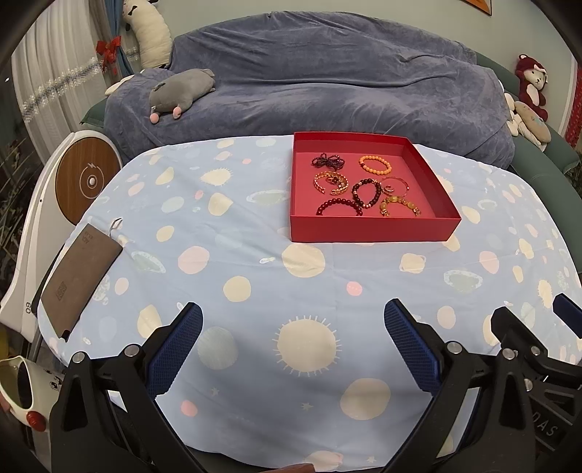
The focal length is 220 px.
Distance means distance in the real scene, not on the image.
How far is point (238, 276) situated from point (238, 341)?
0.268 ft

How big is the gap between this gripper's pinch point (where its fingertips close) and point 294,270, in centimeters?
13.9

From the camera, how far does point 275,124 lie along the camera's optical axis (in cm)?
83.3

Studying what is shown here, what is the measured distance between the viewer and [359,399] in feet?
0.554

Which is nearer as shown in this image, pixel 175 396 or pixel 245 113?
pixel 175 396

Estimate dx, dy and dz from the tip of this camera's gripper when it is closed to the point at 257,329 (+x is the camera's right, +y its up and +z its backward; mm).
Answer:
(-36, -64, -93)

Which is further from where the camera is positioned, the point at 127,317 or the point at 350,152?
the point at 350,152

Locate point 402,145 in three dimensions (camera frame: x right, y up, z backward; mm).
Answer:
(236, 193, -406)

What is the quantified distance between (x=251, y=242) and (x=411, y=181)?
0.312 metres

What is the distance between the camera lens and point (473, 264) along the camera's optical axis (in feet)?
0.824

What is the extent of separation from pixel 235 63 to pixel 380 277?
141.0 cm

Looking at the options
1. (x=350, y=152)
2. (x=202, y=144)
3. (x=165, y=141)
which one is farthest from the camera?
(x=165, y=141)

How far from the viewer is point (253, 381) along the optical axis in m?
0.187

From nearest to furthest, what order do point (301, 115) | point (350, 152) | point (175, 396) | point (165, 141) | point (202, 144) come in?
point (175, 396)
point (350, 152)
point (202, 144)
point (301, 115)
point (165, 141)

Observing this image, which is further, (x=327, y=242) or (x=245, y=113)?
(x=245, y=113)

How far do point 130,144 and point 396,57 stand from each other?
5.092ft

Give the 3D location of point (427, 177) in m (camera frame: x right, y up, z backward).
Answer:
(0.239, 0.104, -0.331)

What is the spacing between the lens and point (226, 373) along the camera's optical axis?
0.627 ft

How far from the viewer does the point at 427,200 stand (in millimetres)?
336

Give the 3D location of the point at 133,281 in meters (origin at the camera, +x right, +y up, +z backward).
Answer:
(-0.230, -0.066, -0.262)

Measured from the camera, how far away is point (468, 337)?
188mm

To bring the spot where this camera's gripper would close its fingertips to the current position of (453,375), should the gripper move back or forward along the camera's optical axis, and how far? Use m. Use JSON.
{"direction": "back", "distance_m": 0.083}

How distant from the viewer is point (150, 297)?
24.5 cm

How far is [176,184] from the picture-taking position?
401mm

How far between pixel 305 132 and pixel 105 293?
457 mm

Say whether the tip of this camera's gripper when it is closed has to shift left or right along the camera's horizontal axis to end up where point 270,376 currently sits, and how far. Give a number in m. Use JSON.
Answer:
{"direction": "left", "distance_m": 0.020}

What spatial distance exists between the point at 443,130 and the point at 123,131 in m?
1.571
